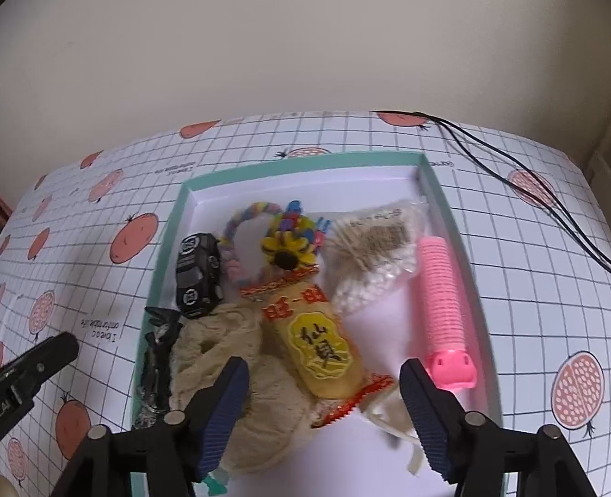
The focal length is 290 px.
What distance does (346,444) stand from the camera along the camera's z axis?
140mm

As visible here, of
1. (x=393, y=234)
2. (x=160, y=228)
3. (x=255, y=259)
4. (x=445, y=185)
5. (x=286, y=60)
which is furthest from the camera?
(x=286, y=60)

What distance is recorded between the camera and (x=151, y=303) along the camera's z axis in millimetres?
191

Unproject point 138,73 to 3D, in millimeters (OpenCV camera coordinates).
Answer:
(-298, -323, 373)

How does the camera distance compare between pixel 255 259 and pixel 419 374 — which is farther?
pixel 255 259

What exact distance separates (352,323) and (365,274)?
4.0 cm

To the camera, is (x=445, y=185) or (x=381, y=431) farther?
(x=445, y=185)

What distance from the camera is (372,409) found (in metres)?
0.146

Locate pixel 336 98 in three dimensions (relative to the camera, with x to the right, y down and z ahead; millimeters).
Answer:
(43, -229, 388)

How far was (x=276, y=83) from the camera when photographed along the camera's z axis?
381mm

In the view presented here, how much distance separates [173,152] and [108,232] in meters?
0.144

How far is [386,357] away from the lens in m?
0.167

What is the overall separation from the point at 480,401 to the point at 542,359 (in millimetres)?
70

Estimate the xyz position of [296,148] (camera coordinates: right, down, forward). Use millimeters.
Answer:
(-11, -113, 308)

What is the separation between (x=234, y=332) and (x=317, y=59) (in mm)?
374

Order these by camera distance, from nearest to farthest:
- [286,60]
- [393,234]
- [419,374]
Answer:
1. [419,374]
2. [393,234]
3. [286,60]

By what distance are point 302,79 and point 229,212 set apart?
9.98 inches

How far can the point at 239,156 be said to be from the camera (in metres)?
0.319

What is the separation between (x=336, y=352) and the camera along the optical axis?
0.483 feet

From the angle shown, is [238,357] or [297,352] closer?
[238,357]

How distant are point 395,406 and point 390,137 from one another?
27.5cm

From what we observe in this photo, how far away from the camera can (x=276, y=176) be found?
26.0 centimetres

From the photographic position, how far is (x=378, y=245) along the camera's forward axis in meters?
0.172
